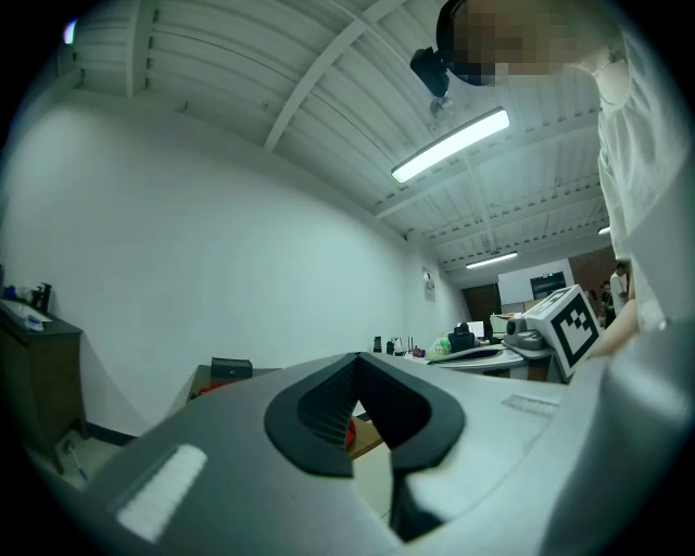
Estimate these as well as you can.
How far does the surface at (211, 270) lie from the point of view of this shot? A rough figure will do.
About 1.0 metres.
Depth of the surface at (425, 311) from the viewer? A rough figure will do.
About 2.6 metres.
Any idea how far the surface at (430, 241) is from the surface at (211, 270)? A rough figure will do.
About 3.7 metres.
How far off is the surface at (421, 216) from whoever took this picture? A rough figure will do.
About 2.7 metres.
